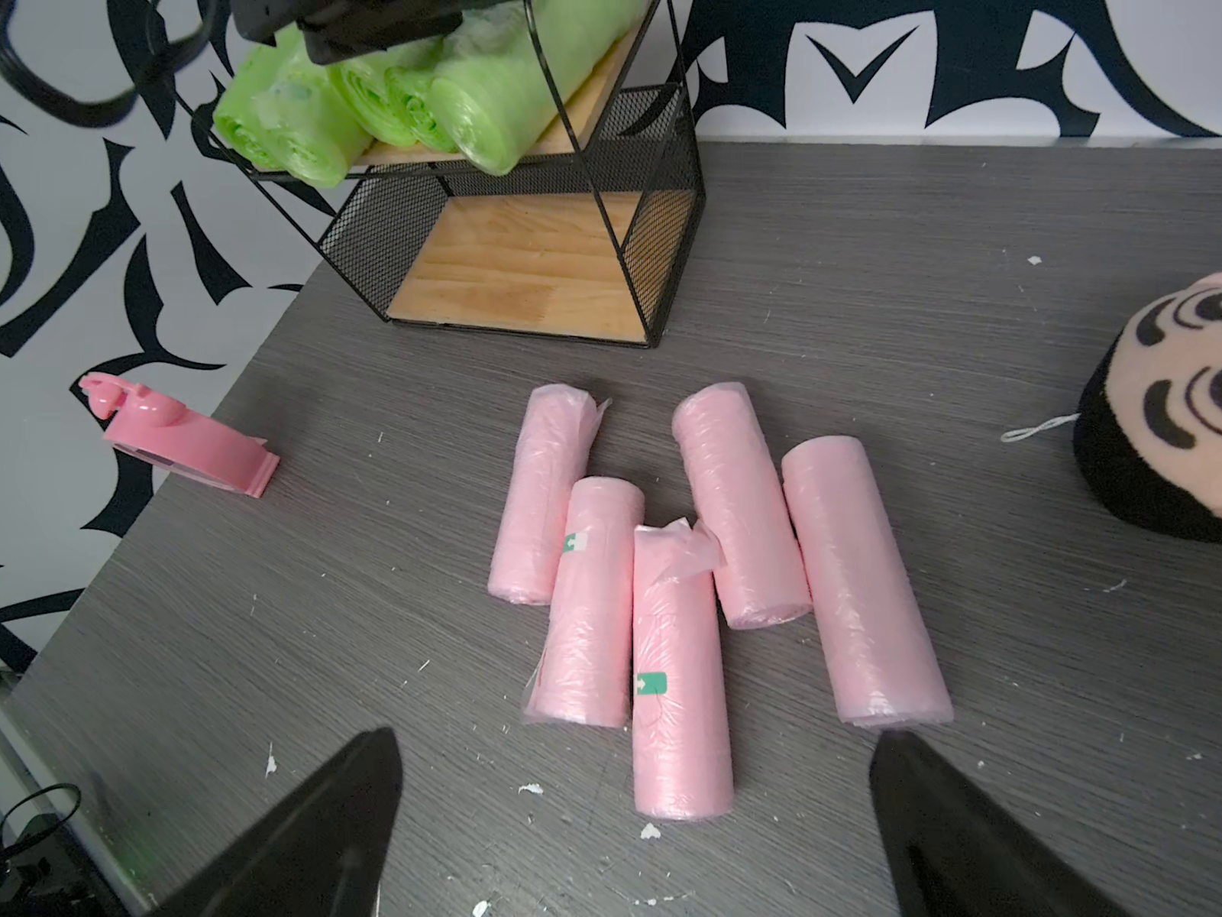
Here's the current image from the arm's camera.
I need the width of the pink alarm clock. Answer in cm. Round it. 5
